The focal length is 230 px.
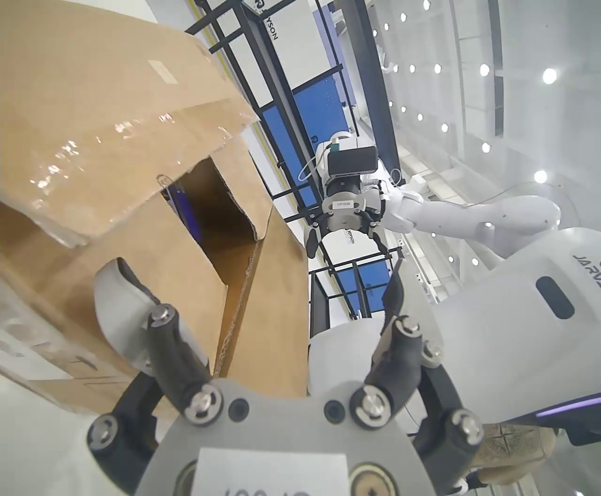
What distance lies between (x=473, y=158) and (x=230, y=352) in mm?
6118

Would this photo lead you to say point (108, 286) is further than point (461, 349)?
No

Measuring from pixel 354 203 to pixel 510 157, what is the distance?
5.252m

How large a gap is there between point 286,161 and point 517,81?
3.768 meters

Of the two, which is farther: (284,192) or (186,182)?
(284,192)

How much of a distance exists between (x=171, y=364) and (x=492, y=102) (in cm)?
564.6

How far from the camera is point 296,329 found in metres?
0.263

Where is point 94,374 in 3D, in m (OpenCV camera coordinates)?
(-0.102, 0.064, 0.111)

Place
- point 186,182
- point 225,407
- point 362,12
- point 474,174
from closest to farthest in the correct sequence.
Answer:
point 225,407, point 186,182, point 362,12, point 474,174

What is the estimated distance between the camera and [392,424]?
0.053m

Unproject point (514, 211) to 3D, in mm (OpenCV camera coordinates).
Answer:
(471, -86, 437)

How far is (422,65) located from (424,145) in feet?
5.636

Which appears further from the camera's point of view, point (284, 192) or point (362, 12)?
point (284, 192)

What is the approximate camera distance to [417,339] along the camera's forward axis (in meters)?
0.078

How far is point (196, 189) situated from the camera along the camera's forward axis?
1.099ft

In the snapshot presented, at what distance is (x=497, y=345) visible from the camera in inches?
12.18

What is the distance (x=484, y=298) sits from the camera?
361 mm

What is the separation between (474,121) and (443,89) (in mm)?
1050

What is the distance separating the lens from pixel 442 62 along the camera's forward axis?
4.205 metres

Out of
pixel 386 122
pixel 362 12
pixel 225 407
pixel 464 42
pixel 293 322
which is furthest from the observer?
pixel 464 42

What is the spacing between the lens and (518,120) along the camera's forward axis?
3.309 meters

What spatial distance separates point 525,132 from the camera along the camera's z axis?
3.260m

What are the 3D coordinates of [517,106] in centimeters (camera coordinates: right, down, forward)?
(366.7, -231.5, 321.3)
